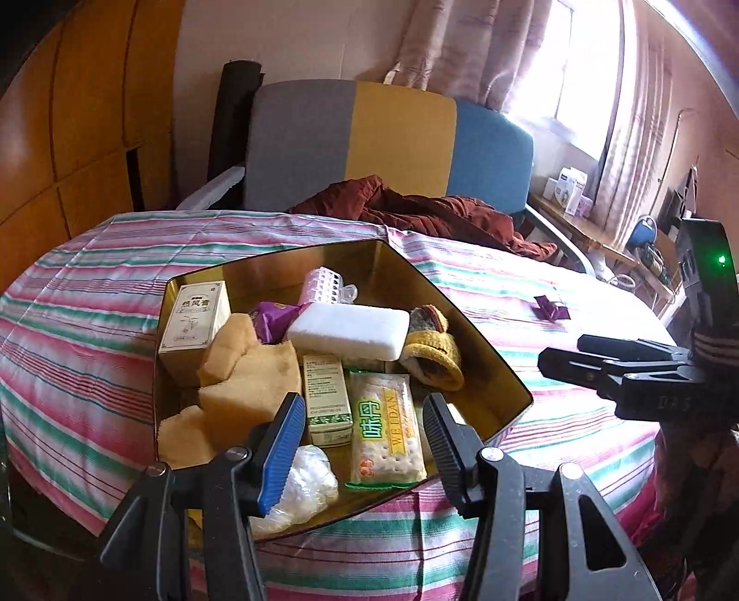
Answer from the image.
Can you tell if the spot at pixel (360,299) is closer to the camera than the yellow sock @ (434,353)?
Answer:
nope
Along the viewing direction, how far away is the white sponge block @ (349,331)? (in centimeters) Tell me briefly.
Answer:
23.5 cm from the camera.
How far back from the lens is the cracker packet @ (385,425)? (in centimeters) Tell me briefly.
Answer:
20.0 cm or so.
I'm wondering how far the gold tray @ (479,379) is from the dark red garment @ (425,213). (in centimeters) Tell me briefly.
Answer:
approx 49.9 cm
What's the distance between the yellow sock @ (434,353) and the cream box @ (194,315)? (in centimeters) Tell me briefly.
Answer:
Somewhere around 22.1 cm.
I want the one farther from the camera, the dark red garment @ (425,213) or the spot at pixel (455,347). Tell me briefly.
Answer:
It's the dark red garment @ (425,213).
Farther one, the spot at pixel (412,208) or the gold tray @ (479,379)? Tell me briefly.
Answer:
The spot at pixel (412,208) lies farther out.
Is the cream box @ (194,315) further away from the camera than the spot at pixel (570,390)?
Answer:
nope
